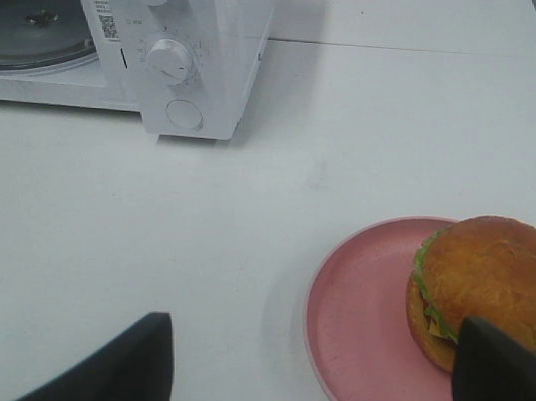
From where this photo was taken, how far away is the burger? Tell me briefly.
About 307 mm.
Left of the end effector or right of it, where's the burger? Tell me briefly.
Looks like right.
